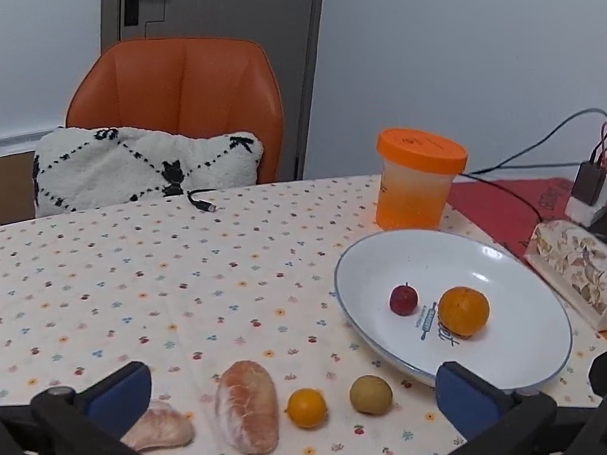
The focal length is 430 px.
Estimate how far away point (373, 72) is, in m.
1.365
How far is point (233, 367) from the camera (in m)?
0.269
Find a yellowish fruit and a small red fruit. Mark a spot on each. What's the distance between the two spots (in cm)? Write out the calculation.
Yellowish fruit: pixel (462, 306), depth ≈ 31.3 cm
Small red fruit: pixel (404, 298), depth ≈ 34.1 cm
Gap in the image plane ≈ 4.0 cm
Depth gap = 34.1 - 31.3 = 2.8 cm
Distance = √(gap in the image plane² + depth gap²) = √(4.0² + 2.8²) = 4.9 cm
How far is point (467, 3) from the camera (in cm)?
93.5
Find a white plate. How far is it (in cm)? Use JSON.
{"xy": [524, 345], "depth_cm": 31.8}
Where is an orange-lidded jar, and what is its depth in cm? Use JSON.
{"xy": [421, 162], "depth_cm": 41.0}
